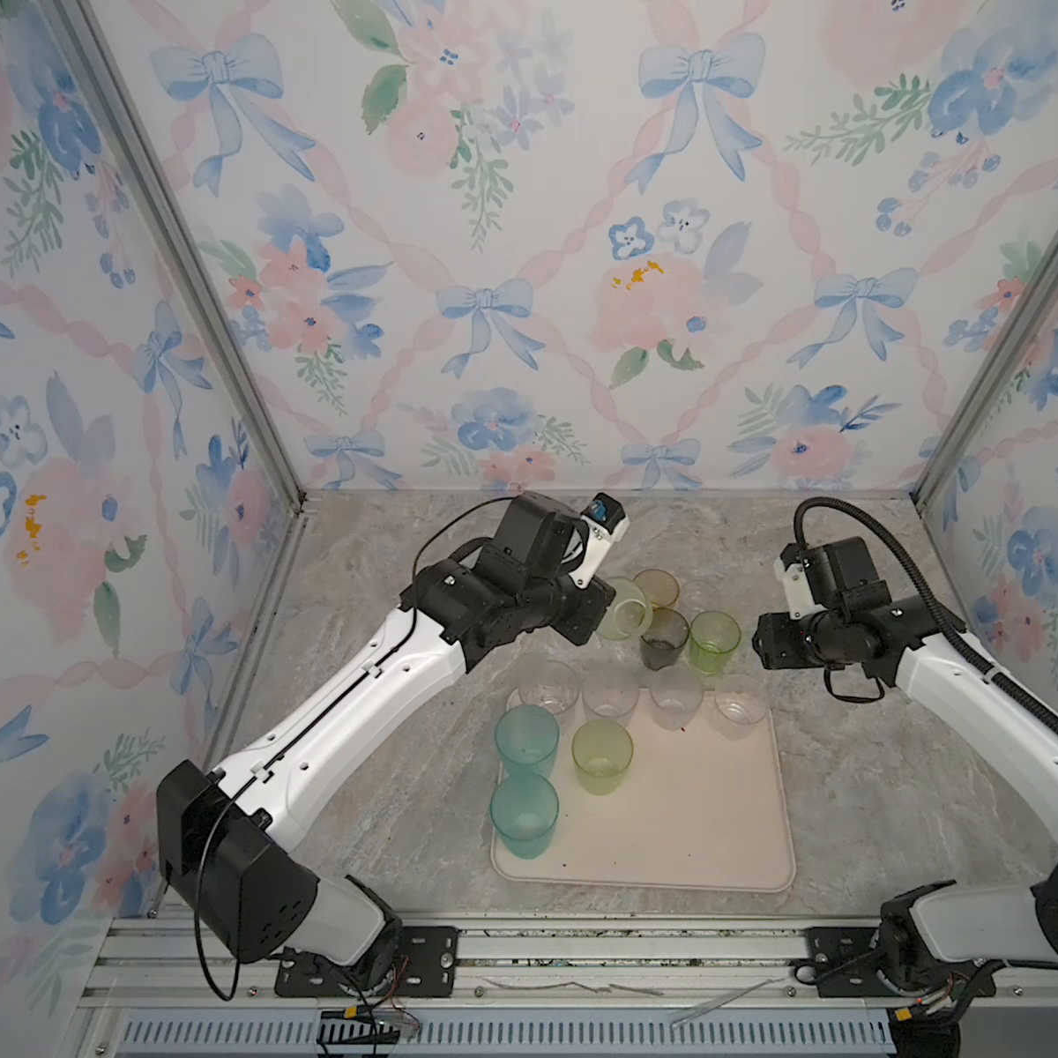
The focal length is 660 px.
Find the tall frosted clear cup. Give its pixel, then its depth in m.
(611, 689), 0.936 m
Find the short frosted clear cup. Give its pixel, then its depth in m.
(675, 693), 0.949 m
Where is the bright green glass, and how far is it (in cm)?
(708, 641), 102.9 cm
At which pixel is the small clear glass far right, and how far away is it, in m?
(739, 702), 0.947 m
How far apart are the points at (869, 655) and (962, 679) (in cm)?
8.0
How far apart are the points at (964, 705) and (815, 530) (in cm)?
71.0
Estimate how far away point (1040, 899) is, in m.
0.469
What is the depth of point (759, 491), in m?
1.289
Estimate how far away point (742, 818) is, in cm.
86.4
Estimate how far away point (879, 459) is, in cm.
123.5
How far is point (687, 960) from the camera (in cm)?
77.0
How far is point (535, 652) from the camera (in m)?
1.032
